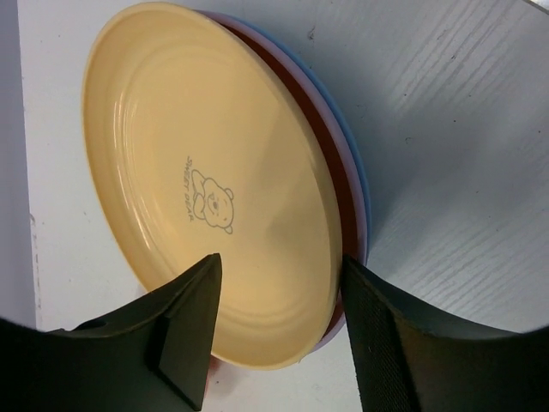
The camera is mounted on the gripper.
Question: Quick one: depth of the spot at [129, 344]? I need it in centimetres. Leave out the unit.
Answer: 6.4

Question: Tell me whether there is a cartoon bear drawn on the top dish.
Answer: Yes, there is a line drawing of a cartoon bear on the top dish.

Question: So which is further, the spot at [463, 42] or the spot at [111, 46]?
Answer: spot at [111, 46]

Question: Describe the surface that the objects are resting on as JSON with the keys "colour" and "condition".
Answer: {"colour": "whitish grey", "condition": "scuffed and marked"}

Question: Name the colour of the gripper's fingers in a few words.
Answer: Black

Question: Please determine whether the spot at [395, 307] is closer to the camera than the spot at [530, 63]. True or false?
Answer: true

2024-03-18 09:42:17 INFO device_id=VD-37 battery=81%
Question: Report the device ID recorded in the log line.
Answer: The device ID recorded in the log line is VD-37.

